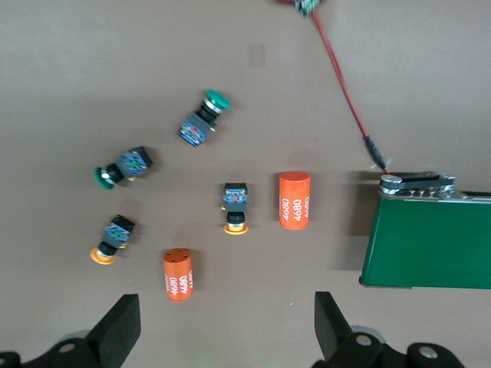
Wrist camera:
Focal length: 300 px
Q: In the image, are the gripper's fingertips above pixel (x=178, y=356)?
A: Yes.
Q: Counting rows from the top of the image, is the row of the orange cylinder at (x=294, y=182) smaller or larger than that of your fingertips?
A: The row number is smaller for the orange cylinder at (x=294, y=182).
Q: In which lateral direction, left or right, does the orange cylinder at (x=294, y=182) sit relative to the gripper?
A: Right!
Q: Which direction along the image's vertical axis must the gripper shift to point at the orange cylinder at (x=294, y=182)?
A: Up, in its own frame.
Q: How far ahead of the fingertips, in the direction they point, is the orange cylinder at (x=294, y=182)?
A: About 274 millimeters, forward only.
